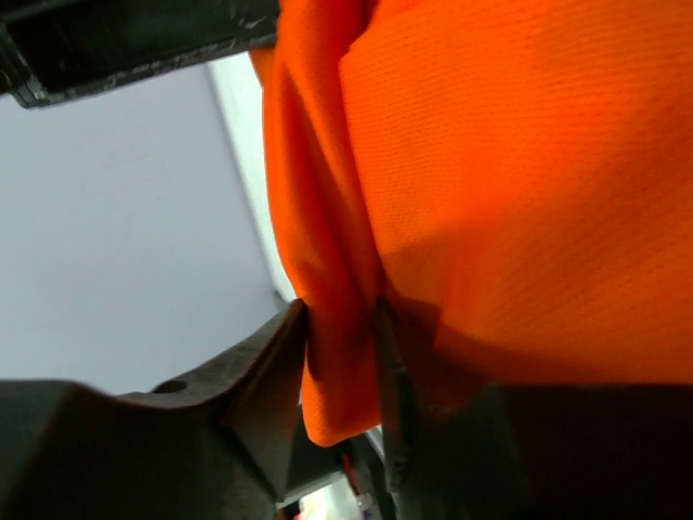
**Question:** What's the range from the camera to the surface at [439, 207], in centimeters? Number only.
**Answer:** 9.7

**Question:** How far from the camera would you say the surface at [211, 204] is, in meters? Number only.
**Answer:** 0.585

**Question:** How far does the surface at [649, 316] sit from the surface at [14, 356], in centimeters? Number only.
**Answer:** 68.0

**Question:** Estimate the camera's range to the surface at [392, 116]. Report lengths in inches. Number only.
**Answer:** 3.9

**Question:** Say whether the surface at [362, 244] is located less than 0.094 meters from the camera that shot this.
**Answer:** No

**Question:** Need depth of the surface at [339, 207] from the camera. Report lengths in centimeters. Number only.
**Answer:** 12.6

